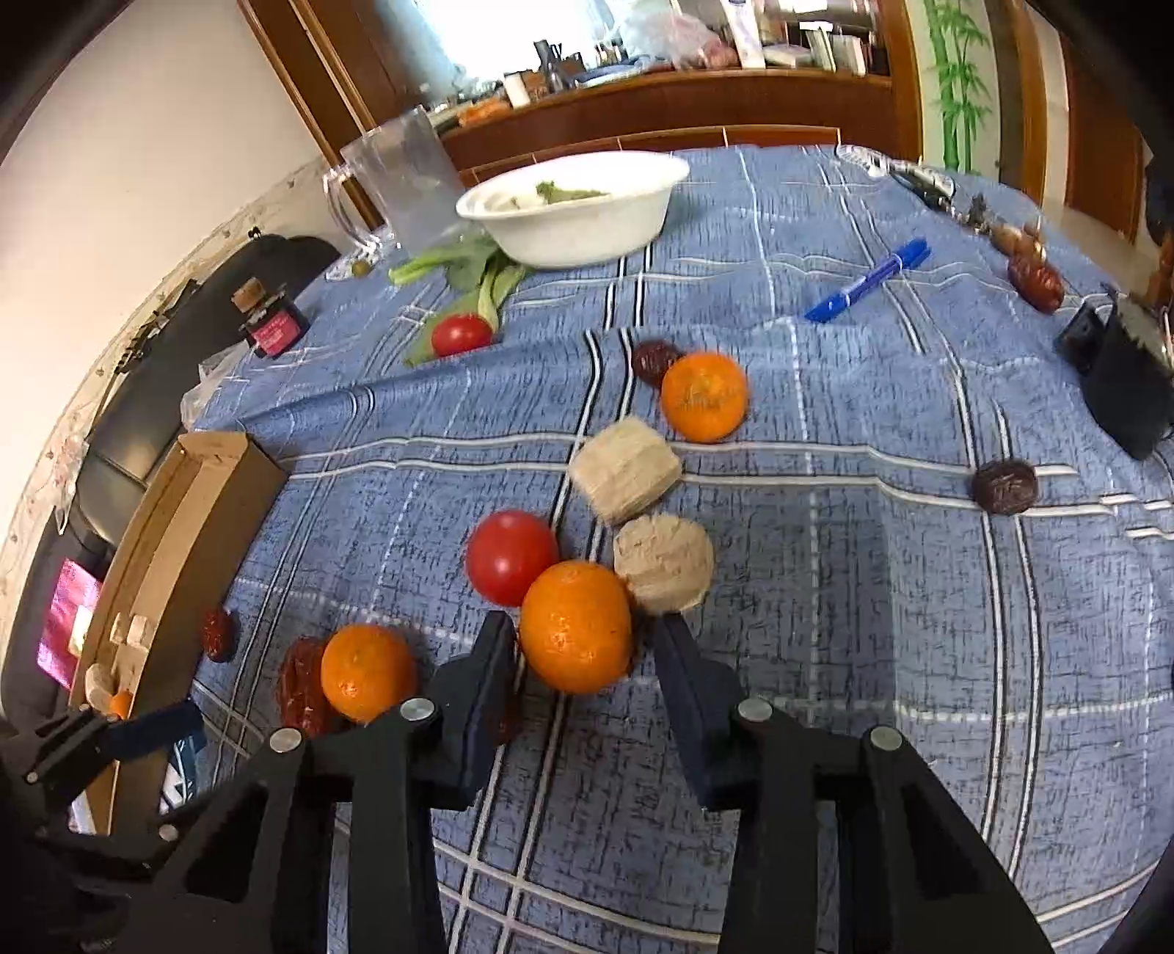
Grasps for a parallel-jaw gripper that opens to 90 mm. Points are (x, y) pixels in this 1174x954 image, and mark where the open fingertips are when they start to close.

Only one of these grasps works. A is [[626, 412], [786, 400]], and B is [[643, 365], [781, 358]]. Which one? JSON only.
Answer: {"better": "A", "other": "misses"}

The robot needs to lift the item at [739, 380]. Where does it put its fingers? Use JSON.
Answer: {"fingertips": [[630, 413], [782, 403]]}

